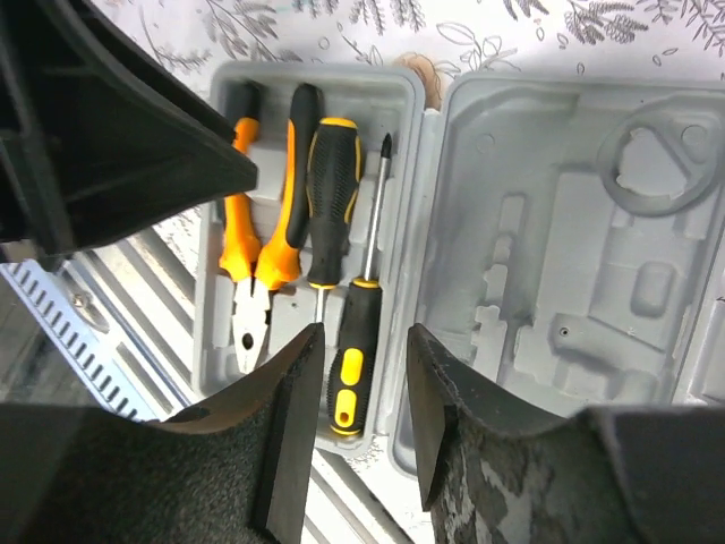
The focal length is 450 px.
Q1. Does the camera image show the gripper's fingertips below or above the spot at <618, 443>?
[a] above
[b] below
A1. [a] above

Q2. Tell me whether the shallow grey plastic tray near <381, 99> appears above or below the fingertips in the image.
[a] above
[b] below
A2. [a] above

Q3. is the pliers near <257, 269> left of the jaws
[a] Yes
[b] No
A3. [a] Yes

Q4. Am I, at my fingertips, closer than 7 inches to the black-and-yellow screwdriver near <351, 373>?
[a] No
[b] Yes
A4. [b] Yes

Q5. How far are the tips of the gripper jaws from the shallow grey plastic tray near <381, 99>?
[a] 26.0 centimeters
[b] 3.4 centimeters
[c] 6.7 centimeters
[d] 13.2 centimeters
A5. [d] 13.2 centimeters

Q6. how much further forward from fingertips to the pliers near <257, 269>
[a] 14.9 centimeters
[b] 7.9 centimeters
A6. [b] 7.9 centimeters

